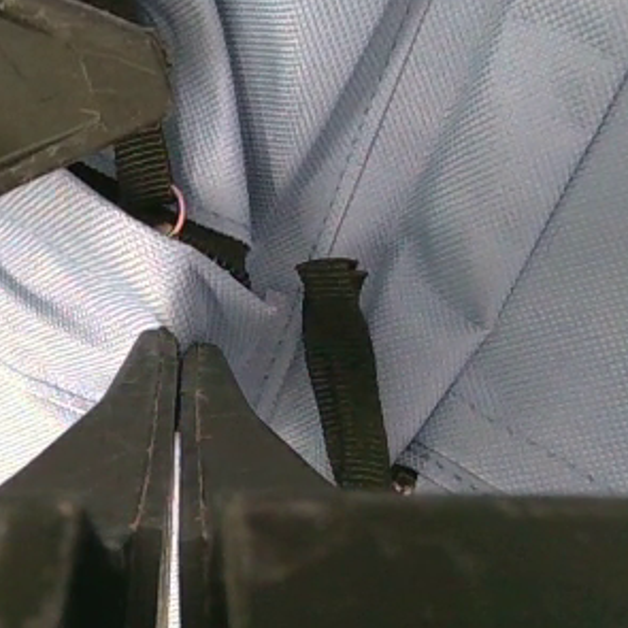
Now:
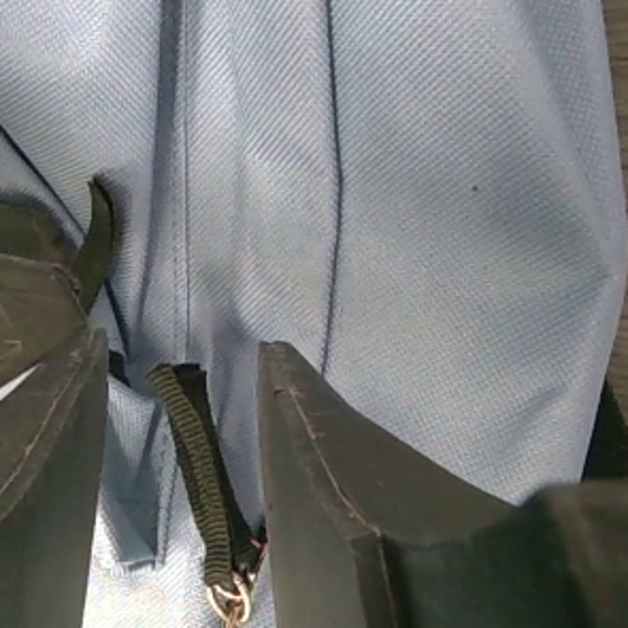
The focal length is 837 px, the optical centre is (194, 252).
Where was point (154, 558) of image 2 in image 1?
hidden
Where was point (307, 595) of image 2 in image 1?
on the gripper
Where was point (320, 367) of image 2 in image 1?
[496, 277]
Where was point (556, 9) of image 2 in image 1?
out of view
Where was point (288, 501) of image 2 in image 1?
on the gripper
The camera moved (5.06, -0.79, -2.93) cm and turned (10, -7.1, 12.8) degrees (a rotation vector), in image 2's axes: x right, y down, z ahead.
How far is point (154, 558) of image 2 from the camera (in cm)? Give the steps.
Same point in image 1: hidden, so can't triangulate
Depth by eye ≈ 19.6 cm
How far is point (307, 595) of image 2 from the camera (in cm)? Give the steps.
Same point in image 1: it moves with the camera, so can't triangulate
Depth by eye ≈ 8.3 cm
